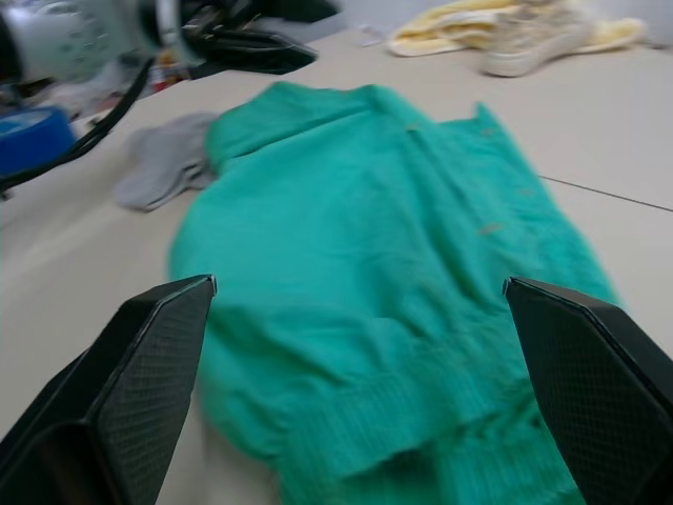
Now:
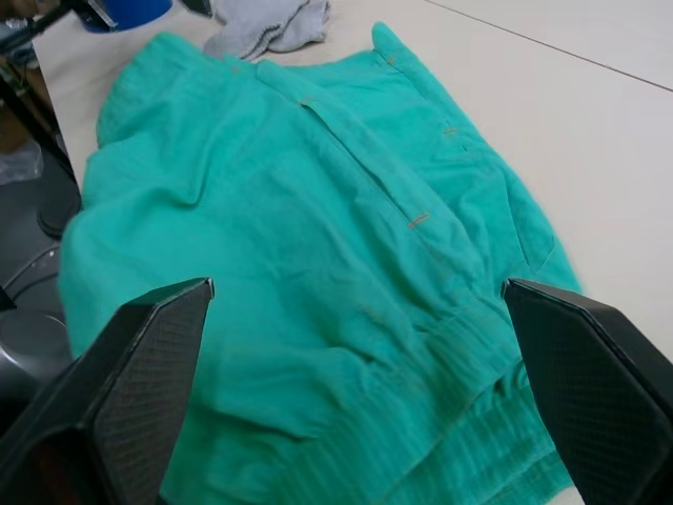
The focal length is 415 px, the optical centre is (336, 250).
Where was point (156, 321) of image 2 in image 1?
on the gripper
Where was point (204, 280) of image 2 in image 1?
on the gripper
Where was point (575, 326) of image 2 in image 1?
on the gripper
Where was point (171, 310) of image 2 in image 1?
on the gripper
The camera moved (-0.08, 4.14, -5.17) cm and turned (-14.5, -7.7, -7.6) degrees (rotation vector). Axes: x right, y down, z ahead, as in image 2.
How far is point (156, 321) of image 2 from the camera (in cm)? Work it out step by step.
Same point in image 1: it moves with the camera, so can't triangulate
Depth by eye ≈ 7.2 cm
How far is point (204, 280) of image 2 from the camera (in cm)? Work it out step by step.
Same point in image 1: it moves with the camera, so can't triangulate
Depth by eye ≈ 10.1 cm
